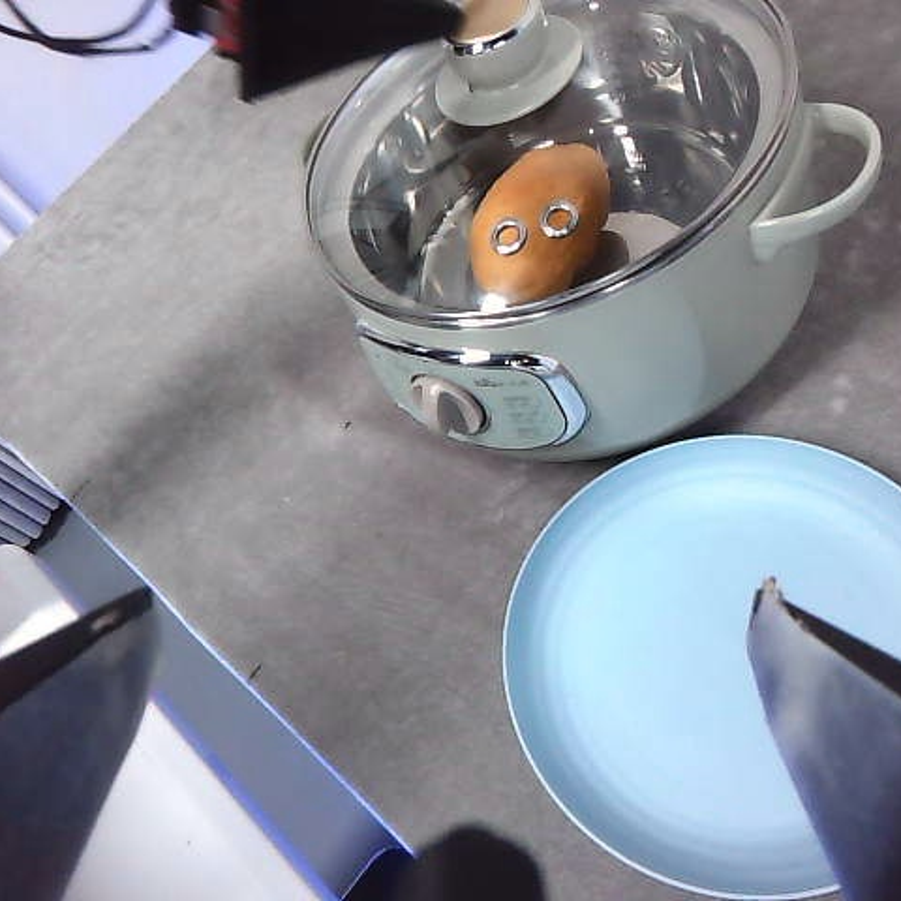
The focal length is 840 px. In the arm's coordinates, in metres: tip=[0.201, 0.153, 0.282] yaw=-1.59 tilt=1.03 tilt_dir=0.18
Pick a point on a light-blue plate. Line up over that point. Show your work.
Light-blue plate: at (637, 712)
Going straight down, the gripper lands at: (655, 884)
Offset right in the picture ~ 0.001 m
Offset up in the picture ~ 0.071 m
Picture right, in the arm's axes = (cos(yaw), sin(yaw)) = (cos(-1.59), sin(-1.59)) = (-0.019, -1.000)
Picture up, in the arm's axes = (-sin(yaw), cos(yaw)) = (1.000, -0.019)
Move = offset right * picture right + offset up * picture up = 0.001 * (-0.019, -1.000) + 0.071 * (1.000, -0.019) = (0.071, -0.002) m
Goal = tip + move = (0.201, 0.153) + (0.071, -0.002) = (0.272, 0.151) m
Distance to move = sqrt(0.071**2 + (-0.002)**2) = 0.071 m
Already lined up (within 0.02 m)? 0.071 >= 0.02, so no
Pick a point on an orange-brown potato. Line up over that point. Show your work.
Orange-brown potato: at (569, 173)
Going straight down, the gripper lands at: (655, 884)
Offset right in the picture ~ 0.009 m (measured parallel to the ground, though from here the point appears left of the landing spot)
Offset up in the picture ~ 0.306 m
Picture right, in the arm's axes = (cos(yaw), sin(yaw)) = (cos(-1.59), sin(-1.59)) = (-0.019, -1.000)
Picture up, in the arm's axes = (-sin(yaw), cos(yaw)) = (1.000, -0.019)
Move = offset right * picture right + offset up * picture up = 0.009 * (-0.019, -1.000) + 0.306 * (1.000, -0.019) = (0.306, -0.015) m
Goal = tip + move = (0.201, 0.153) + (0.306, -0.015) = (0.507, 0.138) m
Distance to move = sqrt(0.306**2 + (-0.015)**2) = 0.306 m
Already lined up (within 0.02 m)? 0.306 >= 0.02, so no
